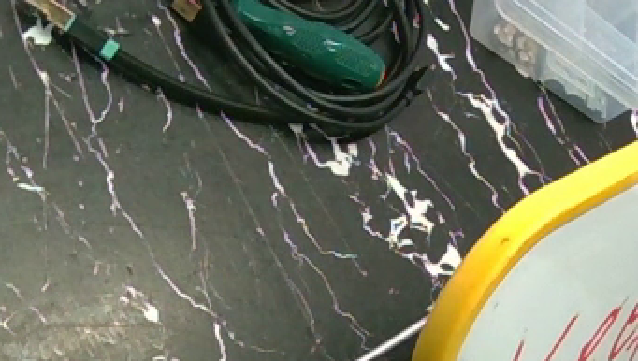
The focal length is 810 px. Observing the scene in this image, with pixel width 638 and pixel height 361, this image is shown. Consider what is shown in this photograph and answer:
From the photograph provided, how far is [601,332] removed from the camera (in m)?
0.190

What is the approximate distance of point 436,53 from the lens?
508mm

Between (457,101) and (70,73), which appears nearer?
(70,73)

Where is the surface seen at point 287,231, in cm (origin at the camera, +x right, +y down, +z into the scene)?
(-1.4, 2.5, 39.9)

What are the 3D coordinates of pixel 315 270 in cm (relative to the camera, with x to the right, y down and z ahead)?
(-0.1, 4.4, 39.7)

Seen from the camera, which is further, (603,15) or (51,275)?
(603,15)

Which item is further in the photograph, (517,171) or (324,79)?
(517,171)

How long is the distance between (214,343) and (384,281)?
3.97 inches

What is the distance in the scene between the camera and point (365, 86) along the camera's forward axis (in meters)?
0.448

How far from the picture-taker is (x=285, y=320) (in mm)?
377

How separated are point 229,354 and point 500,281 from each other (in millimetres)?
240

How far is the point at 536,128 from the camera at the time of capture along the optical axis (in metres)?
0.530

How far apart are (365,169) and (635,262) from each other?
264 mm

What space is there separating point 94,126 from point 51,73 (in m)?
0.028

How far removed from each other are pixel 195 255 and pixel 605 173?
0.251 meters

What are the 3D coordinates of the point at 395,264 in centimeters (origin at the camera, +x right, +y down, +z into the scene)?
(4.1, 4.4, 42.4)

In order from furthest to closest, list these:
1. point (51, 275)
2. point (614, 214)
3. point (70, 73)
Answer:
1. point (70, 73)
2. point (51, 275)
3. point (614, 214)

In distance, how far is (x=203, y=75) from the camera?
41.1cm

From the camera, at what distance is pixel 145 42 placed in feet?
1.322

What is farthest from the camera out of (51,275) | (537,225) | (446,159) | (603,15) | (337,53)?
(603,15)

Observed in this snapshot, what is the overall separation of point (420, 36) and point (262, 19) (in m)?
0.104

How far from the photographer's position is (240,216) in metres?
0.389

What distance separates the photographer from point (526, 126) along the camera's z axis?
1.728 feet
